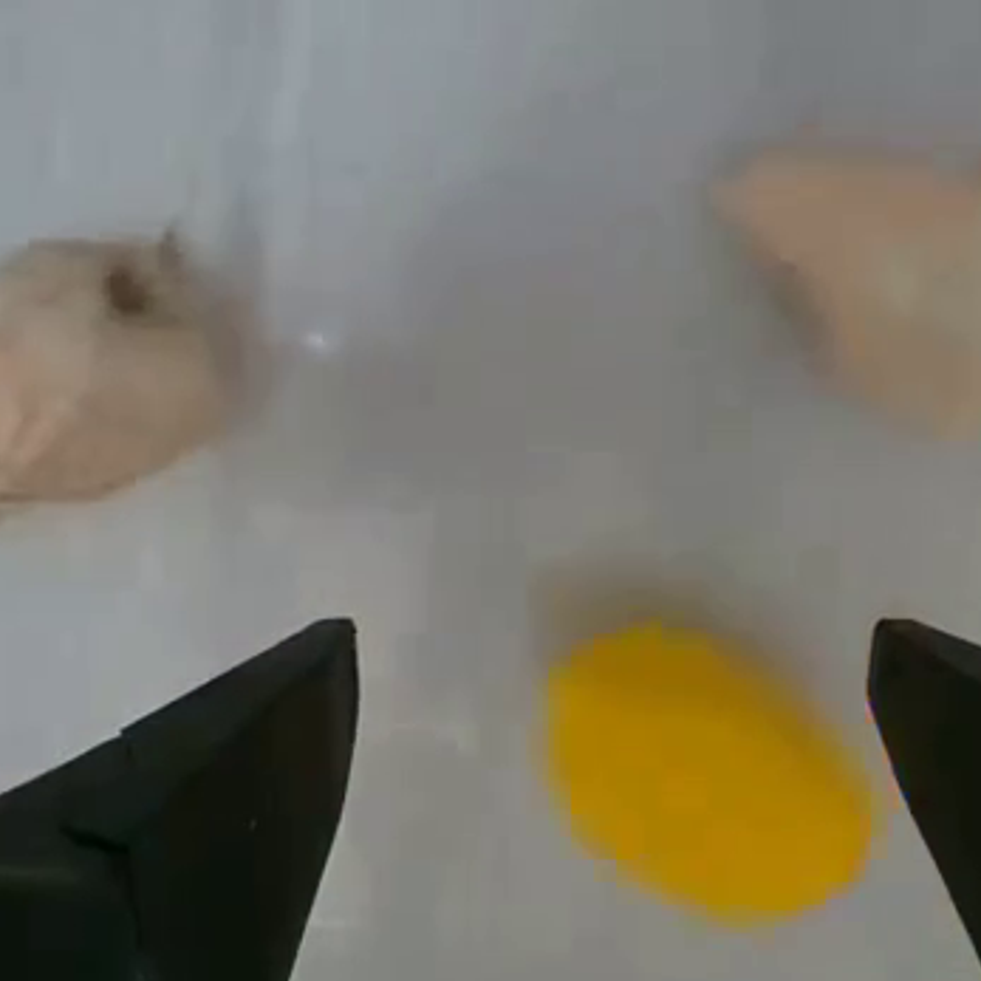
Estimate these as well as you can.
<question>What's the distance from my viewpoint to the yellow lemon? Roughly is fine.</question>
<answer>Roughly 16 centimetres</answer>
<question>The yellow lemon length? Roughly is fine.</question>
<answer>Roughly 7 centimetres</answer>
<question>Tell me the width of the yellow lemon in the real world. Roughly is fine.</question>
<answer>Roughly 4 centimetres</answer>
